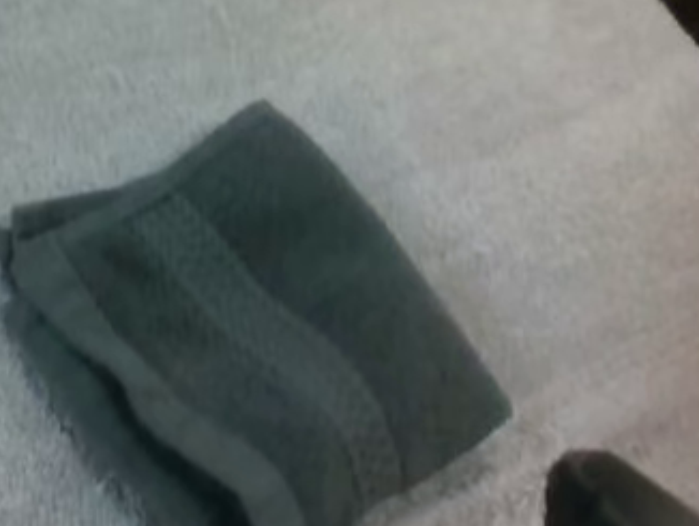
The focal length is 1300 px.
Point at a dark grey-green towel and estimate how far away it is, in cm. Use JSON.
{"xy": [236, 335], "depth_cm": 41.1}
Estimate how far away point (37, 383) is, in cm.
38.2
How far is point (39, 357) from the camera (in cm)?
38.6
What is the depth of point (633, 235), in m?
0.507
